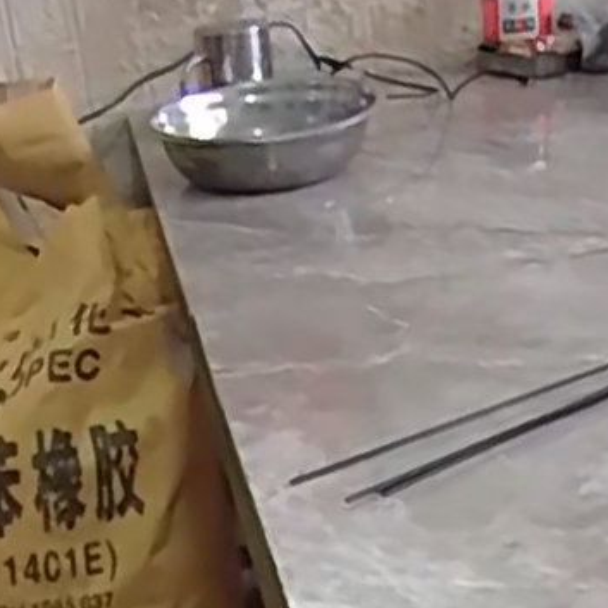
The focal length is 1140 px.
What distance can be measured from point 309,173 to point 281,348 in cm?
40.5

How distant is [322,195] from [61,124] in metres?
0.580

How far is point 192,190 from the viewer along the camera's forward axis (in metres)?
1.129

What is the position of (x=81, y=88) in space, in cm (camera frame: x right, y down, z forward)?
(-31.2, -30.2, 158.3)

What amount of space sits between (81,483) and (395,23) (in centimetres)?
92.4

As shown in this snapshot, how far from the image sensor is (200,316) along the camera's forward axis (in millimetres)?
792

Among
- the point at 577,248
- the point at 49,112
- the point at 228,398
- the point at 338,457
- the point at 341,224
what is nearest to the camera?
the point at 338,457

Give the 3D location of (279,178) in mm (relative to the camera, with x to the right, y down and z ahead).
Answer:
(-24, -122, 1107)

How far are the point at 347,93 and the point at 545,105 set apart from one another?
1.076 feet

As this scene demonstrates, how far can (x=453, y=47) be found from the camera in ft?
5.640

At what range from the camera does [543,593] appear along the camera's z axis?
1.534 feet

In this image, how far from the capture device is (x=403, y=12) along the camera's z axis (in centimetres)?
174.9

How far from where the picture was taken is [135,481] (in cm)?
110.2

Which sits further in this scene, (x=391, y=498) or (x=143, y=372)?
(x=143, y=372)

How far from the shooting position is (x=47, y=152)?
1.517 metres

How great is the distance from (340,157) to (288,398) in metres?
0.501

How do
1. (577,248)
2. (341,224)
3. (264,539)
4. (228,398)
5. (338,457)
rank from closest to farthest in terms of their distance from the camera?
(264,539) < (338,457) < (228,398) < (577,248) < (341,224)

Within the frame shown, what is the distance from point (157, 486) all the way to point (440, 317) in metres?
0.456

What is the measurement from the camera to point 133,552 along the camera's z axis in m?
1.091

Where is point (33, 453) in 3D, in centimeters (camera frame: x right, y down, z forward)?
(-25.3, 14.0, 105.8)

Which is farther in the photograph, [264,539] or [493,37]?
[493,37]

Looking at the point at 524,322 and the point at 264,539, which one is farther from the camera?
the point at 524,322

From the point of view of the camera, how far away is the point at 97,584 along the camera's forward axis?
1.070 m
